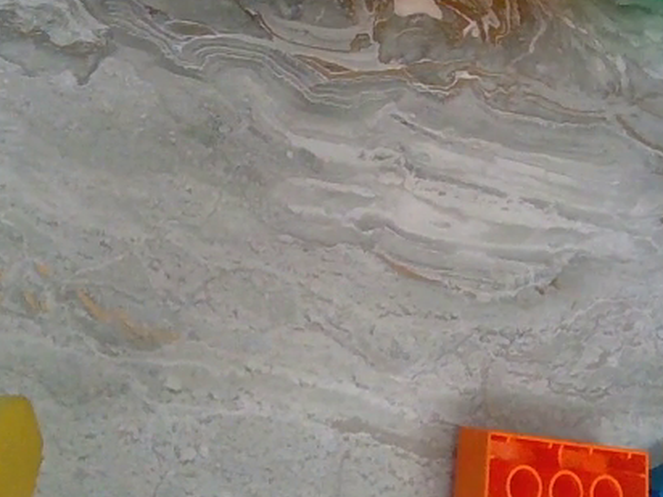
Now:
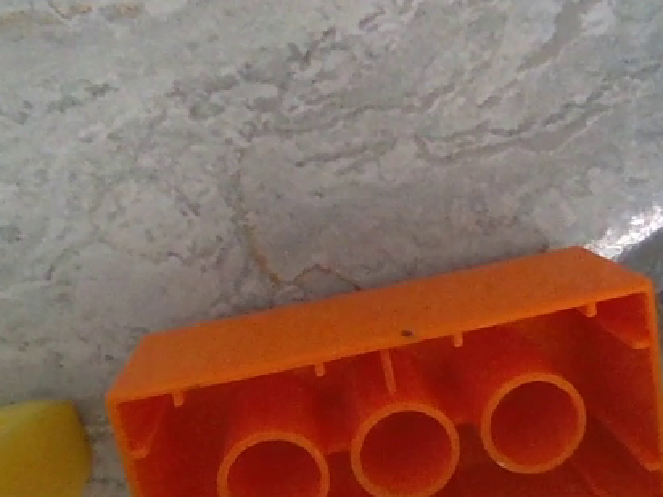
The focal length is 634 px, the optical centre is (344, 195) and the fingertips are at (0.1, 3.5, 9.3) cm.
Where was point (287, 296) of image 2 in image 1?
[491, 423]
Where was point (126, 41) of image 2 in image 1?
[467, 305]
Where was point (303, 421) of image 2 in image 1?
[535, 465]
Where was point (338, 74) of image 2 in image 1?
[529, 345]
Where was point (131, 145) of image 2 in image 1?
[457, 341]
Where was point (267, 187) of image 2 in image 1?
[496, 376]
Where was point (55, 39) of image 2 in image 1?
[446, 295]
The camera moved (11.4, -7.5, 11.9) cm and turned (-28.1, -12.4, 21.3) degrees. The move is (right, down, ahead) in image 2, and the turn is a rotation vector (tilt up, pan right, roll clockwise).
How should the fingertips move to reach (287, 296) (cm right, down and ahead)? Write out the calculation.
In image 1: (491, 423)
Lens distortion: small
With the camera's turn undone = (491, 423) rotated by (28.1, 12.4, -21.3) degrees = (658, 14)
Shift in x = 658 - 287 = 371 px
Pixels from centre = 658 - 344 = 314 px
Depth = (focal length · move right - pixels from centre · move ahead) / shift = (634 · 11.4 - 314 · 11.9) / 371 = (7227.6 - 3736.6) / 371 = 3491 / 371 = 9.4 cm
Right of the camera = (x - centre x) · depth / focal length = (287 - 344) · 9.4 / 634 = -0.8 cm
Down from the camera = (y - centre y) · depth / focal length = (296 - 195) · 9.4 / 634 = 1.5 cm
From the fingertips = (right, down, depth) - fingertips = (-0.8, 1.5, 9.4) - (0.1, 3.5, 9.3) = (-0.9, -2.0, 0.1) cm
Between the fingers? maybe
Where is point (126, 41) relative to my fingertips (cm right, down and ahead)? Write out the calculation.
In image 1: (467, 305)
Lens distortion: small
With the camera's turn undone = (467, 305) rotated by (28.1, 12.4, -21.3) degrees = (603, -102)
Shift in x = 603 - 126 = 477 px
Pixels from centre = 603 - 344 = 259 px
Depth = (focal length · move right - pixels from centre · move ahead) / shift = (634 · 11.4 - 259 · 11.9) / 477 = (7227.6 - 3082.1) / 477 = 4145.5 / 477 = 8.7 cm
Right of the camera = (x - centre x) · depth / focal length = (126 - 344) · 8.7 / 634 = -3.0 cm
Down from the camera = (y - centre y) · depth / focal length = (41 - 195) · 8.7 / 634 = -2.1 cm
From the fingertips = (right, down, depth) - fingertips = (-3.0, -2.1, 8.7) - (0.1, 3.5, 9.3) = (-3.1, -5.6, -0.6) cm
Between the fingers? no
